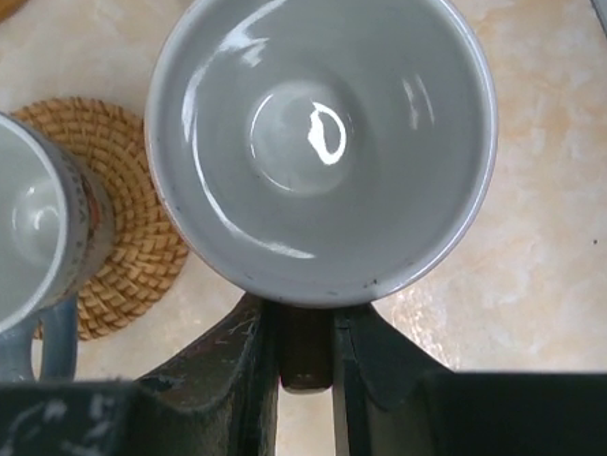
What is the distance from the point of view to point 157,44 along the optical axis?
0.806 ft

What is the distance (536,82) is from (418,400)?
0.247 m

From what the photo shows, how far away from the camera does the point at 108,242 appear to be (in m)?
0.218

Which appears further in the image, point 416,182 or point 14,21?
point 14,21

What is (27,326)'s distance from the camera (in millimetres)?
171

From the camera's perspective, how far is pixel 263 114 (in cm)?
12.3

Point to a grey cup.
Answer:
[321,122]

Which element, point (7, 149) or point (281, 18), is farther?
point (7, 149)

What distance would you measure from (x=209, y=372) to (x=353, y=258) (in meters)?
0.041

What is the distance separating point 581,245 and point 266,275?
0.198m

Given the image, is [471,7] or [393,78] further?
[471,7]

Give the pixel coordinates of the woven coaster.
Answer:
(119, 217)

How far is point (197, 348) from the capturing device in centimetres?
9.2

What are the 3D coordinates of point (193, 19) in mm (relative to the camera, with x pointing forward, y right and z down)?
(98, -20, -38)

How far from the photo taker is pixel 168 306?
0.800ft

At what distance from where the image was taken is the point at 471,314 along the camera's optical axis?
24.7 centimetres

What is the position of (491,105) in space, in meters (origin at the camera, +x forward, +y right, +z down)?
(0.099, 0.036, -0.023)

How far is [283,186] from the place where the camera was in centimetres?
12.5

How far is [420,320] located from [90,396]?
0.225 m
